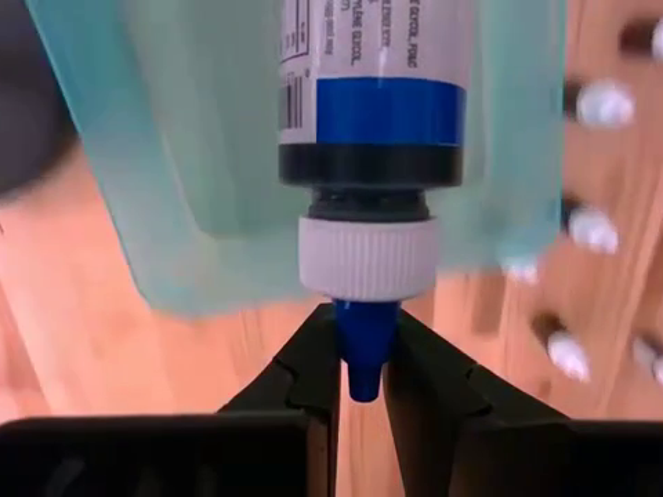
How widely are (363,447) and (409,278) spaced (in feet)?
0.935

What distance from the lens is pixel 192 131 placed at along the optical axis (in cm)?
23.2

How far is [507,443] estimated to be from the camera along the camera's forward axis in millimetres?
47

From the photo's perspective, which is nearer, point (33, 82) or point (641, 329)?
point (33, 82)

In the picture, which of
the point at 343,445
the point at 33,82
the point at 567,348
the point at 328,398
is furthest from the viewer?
the point at 343,445

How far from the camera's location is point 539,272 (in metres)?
0.270

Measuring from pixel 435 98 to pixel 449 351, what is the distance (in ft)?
0.143

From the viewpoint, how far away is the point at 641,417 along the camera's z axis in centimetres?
32.1

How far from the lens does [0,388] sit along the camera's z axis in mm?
299

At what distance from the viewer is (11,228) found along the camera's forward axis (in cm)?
25.1

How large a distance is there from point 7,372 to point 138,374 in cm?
8.7

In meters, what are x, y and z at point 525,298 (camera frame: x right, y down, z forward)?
(0.121, 0.031, 0.277)

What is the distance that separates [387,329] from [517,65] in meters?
0.191

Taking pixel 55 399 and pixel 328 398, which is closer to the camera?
pixel 328 398

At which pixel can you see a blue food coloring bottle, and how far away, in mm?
(372, 95), 71 mm

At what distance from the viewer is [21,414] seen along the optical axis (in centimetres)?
30.9

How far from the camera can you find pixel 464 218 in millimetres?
255

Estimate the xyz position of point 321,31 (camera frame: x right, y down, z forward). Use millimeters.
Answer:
(-2, -34, 70)
